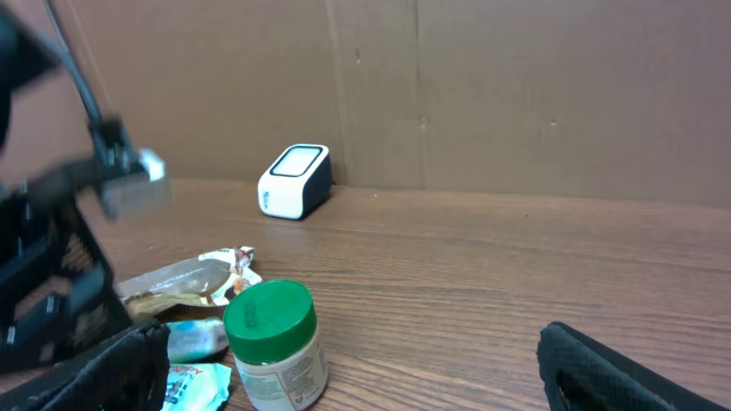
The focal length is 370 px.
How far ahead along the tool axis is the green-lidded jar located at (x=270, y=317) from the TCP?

134 mm.

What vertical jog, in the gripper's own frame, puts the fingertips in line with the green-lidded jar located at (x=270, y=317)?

Down 112 mm.

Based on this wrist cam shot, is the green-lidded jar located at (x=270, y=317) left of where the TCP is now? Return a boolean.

True

